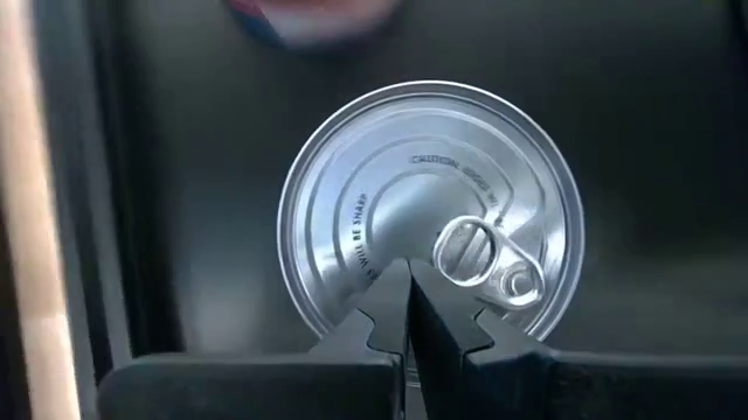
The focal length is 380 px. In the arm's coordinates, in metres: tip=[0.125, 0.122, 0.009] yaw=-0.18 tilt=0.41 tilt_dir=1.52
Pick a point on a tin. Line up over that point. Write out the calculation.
Tin: at (431, 210)
Spot straight below the gripper: (409, 271)
Error right in the picture ≈ 0.006 m
Error up in the picture ≈ 0.020 m
Picture right, in the arm's axes = (cos(yaw), sin(yaw)) = (cos(-0.18), sin(-0.18)) = (0.984, -0.179)
Picture up, in the arm's axes = (-sin(yaw), cos(yaw)) = (0.179, 0.984)
Move = error right × picture right + error up × picture up = 0.006 × (0.984, -0.179) + 0.020 × (0.179, 0.984) = (0.009, 0.019) m
Target = tip + move = (0.125, 0.122) + (0.009, 0.019) = (0.134, 0.141) m
Distance to move = √(0.009² + 0.019²) = 0.021 m
Lined up already (within 0.02 m)? 0.021 ≥ 0.02, so no
